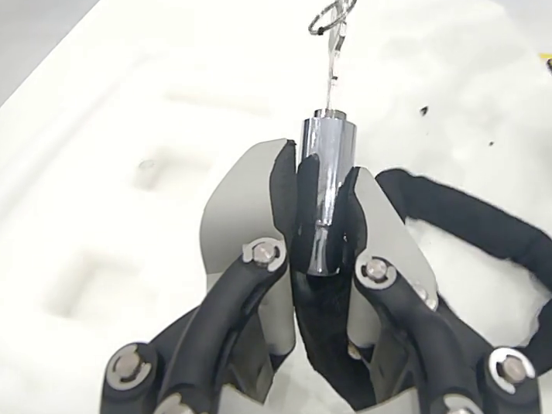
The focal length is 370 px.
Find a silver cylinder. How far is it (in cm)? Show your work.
Pixel: (327, 134)
Opposite edges: (316, 275), (331, 110)
Size in the image = sqrt((331 - 316)**2 + (275 - 110)**2) = 166 px
Real size ~ 5.2 cm
Depth = focal length * real size / size in the image = 370 * 5.2 / 166 = 11.6 cm
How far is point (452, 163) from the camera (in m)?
0.336
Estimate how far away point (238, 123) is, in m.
0.296
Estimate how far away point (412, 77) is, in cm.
42.5
